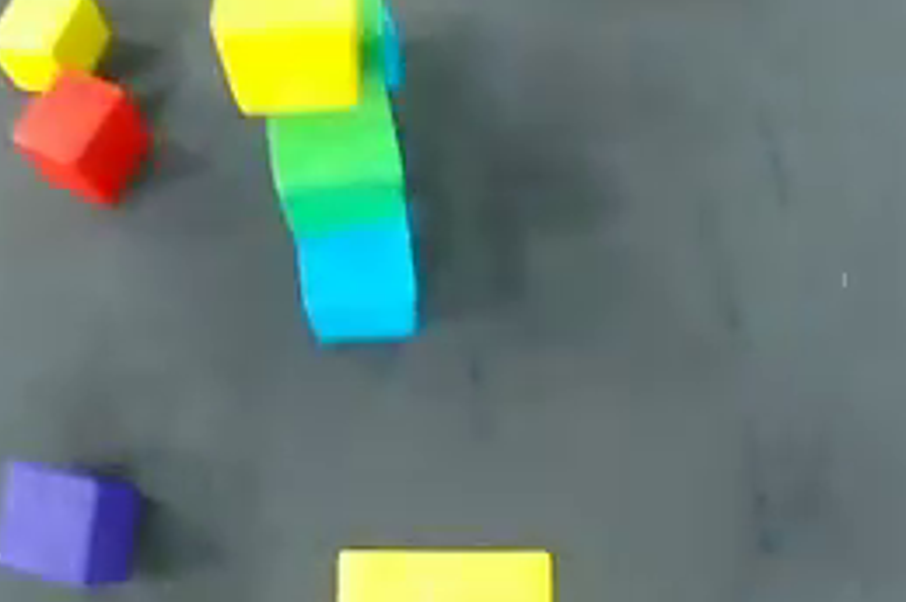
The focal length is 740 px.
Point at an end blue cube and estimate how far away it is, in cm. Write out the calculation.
Location: (358, 271)
Edge pixels: (301, 294), (415, 275)
Span in pixels = √((415 − 301)² + (294 − 275)²) = 116 px
Real span ≈ 3.1 cm
Depth = focal length × real span ÷ span in pixels = 740 × 3.1 ÷ 116 = 19.8 cm
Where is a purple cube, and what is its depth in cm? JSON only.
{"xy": [64, 519], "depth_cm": 17.2}
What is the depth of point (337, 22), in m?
0.142
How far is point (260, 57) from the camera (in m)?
0.148
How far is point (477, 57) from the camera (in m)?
0.245
